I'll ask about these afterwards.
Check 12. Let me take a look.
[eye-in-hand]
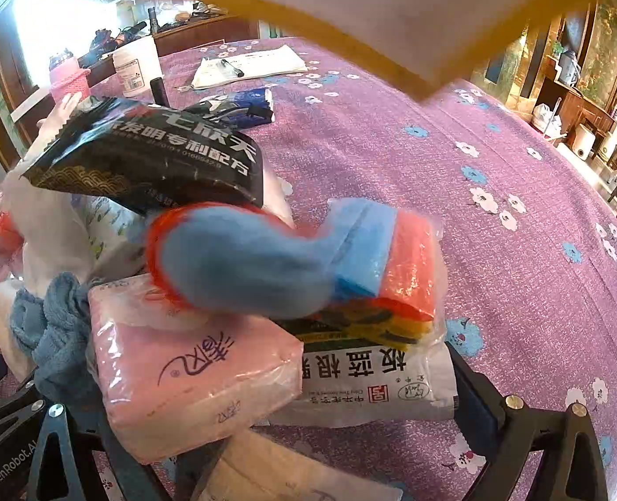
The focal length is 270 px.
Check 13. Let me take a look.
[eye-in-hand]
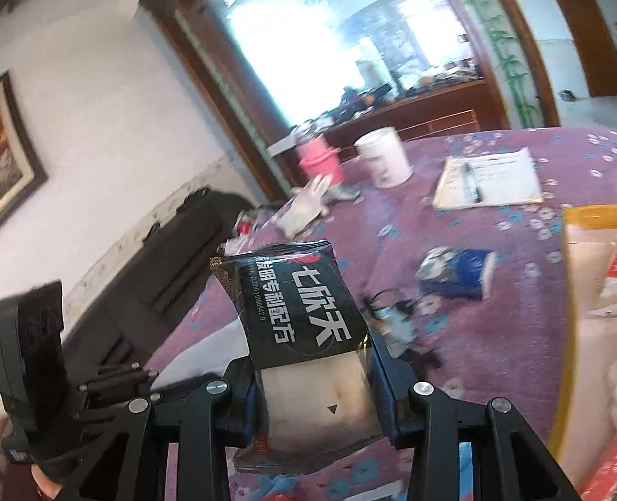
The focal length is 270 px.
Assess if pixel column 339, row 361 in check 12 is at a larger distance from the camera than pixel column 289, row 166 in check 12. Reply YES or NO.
NO
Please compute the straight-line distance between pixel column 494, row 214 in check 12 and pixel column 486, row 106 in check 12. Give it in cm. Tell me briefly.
That's roughly 24.9 cm.
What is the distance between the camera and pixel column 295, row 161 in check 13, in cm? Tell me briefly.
It's about 151.6 cm away.
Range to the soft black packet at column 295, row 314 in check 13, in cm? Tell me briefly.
It's 10.6 cm away.
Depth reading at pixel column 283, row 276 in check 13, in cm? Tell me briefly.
Looks like 12.3 cm.
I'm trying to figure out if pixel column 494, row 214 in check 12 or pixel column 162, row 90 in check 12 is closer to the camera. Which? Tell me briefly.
The nearer one is pixel column 162, row 90 in check 12.
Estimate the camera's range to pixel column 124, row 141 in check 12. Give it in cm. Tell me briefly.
Somewhere near 7.5 cm.
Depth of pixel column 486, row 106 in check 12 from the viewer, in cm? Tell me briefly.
Estimated at 28.1 cm.
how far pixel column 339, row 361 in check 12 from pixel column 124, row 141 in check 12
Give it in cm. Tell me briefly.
It's about 10.8 cm.
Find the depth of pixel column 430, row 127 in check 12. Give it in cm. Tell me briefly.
Depth: 22.9 cm.
